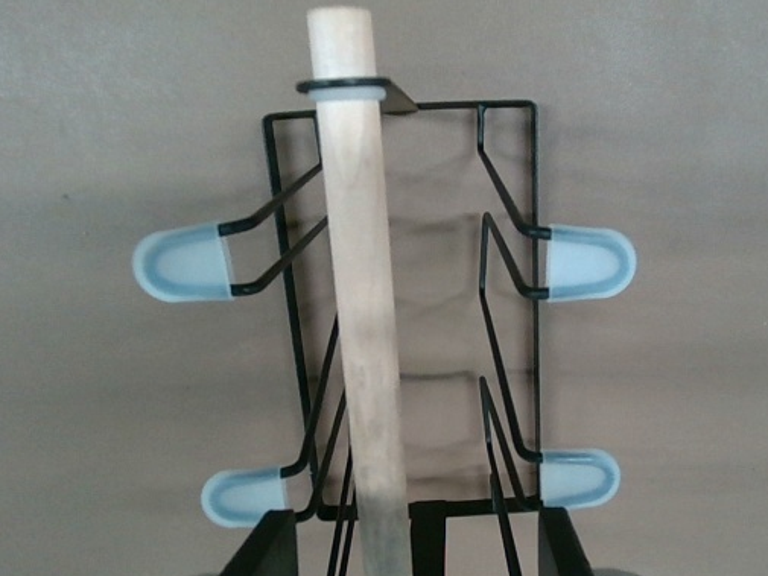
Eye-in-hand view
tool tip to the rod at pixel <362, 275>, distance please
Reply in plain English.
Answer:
Approximately 0.078 m.
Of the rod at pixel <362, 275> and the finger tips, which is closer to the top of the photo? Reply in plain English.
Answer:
The rod at pixel <362, 275> is nearer the top of the photo than the finger tips.
